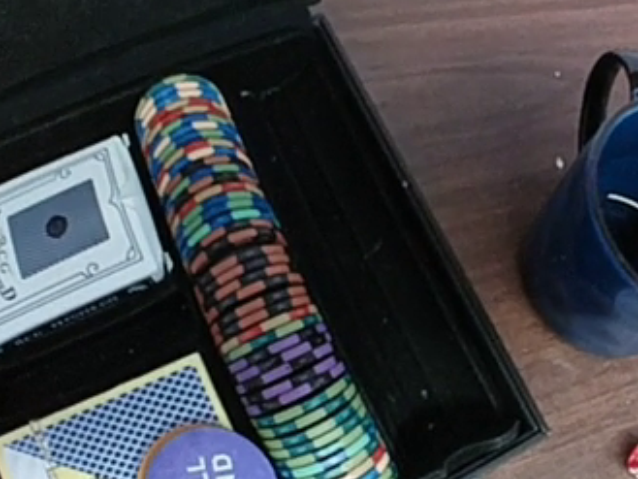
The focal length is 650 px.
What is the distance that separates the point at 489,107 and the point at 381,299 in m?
0.114

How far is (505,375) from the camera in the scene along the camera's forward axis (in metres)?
0.231

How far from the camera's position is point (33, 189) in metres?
0.254

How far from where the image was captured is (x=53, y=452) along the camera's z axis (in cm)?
22.0

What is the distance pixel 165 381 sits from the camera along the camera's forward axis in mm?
231

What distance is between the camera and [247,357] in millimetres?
221

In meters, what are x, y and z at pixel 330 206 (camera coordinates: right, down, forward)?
(0.005, -0.014, 0.277)

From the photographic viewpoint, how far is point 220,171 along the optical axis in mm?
243

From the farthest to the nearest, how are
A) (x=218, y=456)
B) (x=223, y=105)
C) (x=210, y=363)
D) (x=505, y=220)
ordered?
(x=505, y=220)
(x=223, y=105)
(x=210, y=363)
(x=218, y=456)

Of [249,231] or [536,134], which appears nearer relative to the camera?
[249,231]

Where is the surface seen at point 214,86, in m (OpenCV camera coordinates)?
(-0.045, -0.063, 0.268)

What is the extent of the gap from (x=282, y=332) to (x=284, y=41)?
0.416 ft

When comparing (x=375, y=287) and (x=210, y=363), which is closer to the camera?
(x=210, y=363)

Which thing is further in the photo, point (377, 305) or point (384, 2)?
point (384, 2)

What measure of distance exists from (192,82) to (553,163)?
0.171 meters

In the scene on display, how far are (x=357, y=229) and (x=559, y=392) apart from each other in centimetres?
11.1

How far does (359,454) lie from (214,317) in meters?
0.070

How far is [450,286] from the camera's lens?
0.804ft

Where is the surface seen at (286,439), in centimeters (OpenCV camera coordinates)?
(-1.2, 6.7, 21.3)

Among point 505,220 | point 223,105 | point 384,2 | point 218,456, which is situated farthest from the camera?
point 384,2

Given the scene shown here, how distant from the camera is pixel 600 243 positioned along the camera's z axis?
19.6 cm

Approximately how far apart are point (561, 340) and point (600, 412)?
0.120 ft

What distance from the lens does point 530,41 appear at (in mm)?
323
